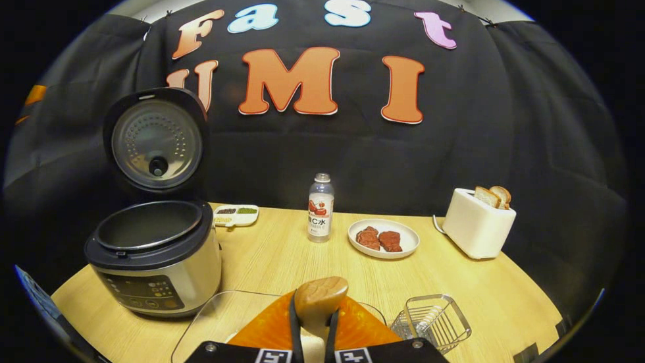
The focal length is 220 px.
Between the spot at pixel x=461, y=228 and the spot at pixel x=401, y=166, which is further from where the shot was taken? Reply in plain English. The spot at pixel x=401, y=166 is the more distant one.
Between the spot at pixel x=310, y=223 and the spot at pixel x=280, y=196, which is further from where the shot was taken? Reply in plain English. The spot at pixel x=280, y=196 is the more distant one.
distance camera the spot at pixel x=310, y=56
Report lengths in cm. Reply in plain English. Around 63.4 centimetres.
If I'm looking through this camera, how far away is the spot at pixel x=444, y=86 in cm? Reply in plain English. 62.4 centimetres.
